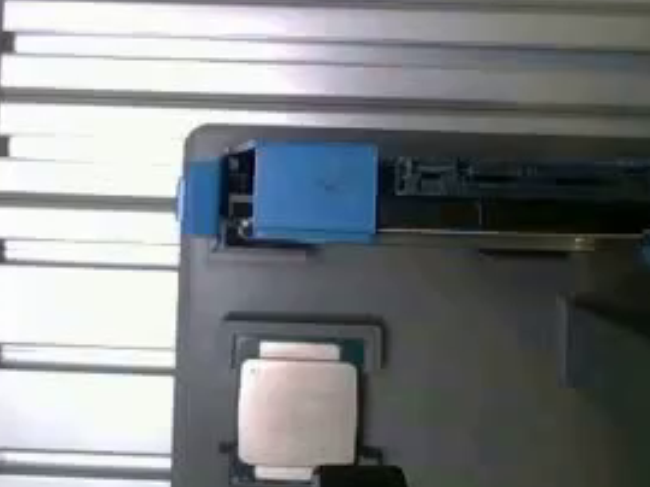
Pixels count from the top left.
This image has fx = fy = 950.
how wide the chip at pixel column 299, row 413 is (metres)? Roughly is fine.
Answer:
Something like 0.04 m.
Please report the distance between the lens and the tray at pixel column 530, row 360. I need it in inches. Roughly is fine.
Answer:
13 in.
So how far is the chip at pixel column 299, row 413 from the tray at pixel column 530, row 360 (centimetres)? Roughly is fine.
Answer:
Roughly 9 cm.
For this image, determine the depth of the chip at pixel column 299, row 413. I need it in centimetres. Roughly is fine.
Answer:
Roughly 33 cm from the viewpoint.
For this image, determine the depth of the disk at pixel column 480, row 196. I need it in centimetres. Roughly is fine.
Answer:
Around 20 cm.
